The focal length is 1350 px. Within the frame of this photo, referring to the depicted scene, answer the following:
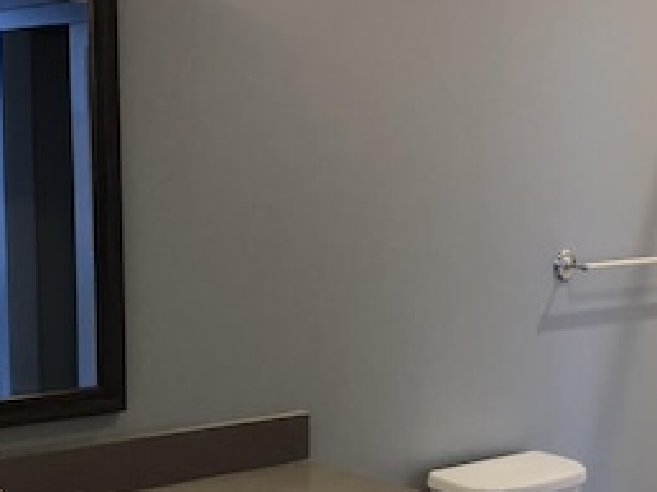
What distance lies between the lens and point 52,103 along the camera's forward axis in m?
2.31

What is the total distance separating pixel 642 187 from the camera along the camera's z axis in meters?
3.29

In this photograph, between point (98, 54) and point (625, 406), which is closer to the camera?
point (98, 54)

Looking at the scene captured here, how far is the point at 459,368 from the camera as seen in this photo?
2.94 meters

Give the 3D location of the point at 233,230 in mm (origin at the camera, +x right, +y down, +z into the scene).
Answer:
(-178, -27, 2550)

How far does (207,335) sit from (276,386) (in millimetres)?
194

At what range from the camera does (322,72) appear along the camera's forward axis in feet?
8.75

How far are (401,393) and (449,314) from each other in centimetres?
21

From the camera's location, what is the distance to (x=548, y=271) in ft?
10.2

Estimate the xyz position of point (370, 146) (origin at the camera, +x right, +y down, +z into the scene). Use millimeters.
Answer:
(86, -199, 2753)

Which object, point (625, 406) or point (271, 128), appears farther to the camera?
point (625, 406)

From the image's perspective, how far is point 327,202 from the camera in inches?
106

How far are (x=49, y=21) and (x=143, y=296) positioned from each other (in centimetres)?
50

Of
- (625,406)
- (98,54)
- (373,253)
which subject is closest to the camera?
(98,54)

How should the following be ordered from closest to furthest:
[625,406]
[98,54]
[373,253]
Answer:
[98,54] < [373,253] < [625,406]

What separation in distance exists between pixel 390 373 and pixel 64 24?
38.9 inches

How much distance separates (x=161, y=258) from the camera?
96.6 inches

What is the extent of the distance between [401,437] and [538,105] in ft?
2.68

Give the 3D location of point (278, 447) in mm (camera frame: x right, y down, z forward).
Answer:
(-97, 392, 2610)

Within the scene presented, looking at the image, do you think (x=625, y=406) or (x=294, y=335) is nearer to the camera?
(x=294, y=335)

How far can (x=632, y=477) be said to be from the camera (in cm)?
333

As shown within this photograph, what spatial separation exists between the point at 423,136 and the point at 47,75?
858mm

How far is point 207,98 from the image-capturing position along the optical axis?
2.50 meters
